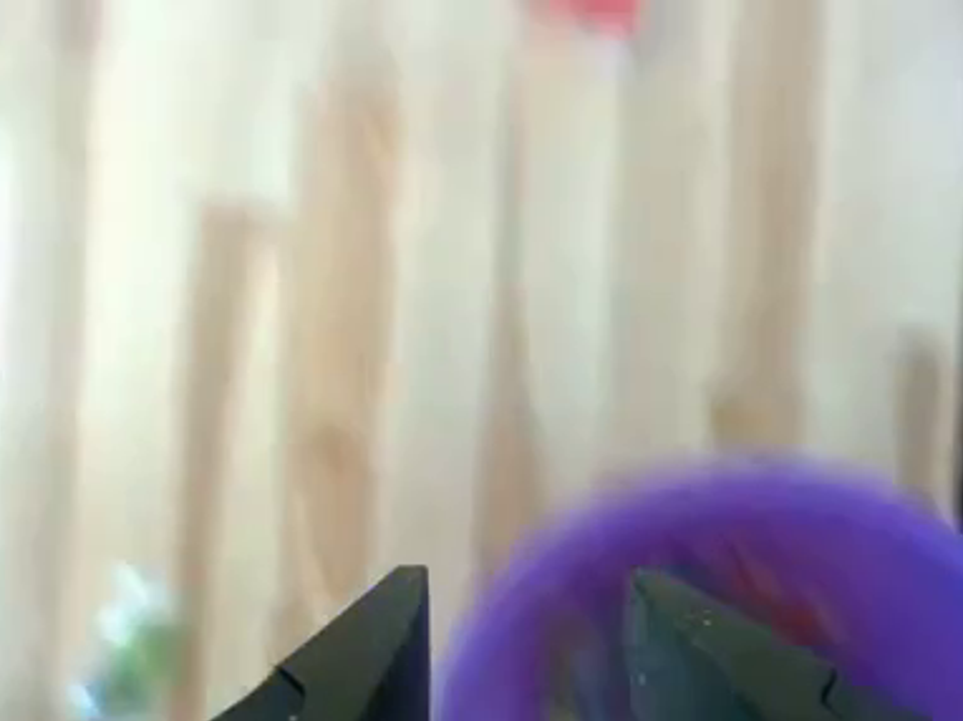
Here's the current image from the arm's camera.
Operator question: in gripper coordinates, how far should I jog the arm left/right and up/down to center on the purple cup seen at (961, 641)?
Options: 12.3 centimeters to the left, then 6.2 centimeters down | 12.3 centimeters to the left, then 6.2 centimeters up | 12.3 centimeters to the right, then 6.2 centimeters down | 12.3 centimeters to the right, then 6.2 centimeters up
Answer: 12.3 centimeters to the right, then 6.2 centimeters down
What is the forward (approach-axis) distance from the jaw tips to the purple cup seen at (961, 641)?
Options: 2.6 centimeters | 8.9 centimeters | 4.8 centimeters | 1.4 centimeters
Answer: 8.9 centimeters
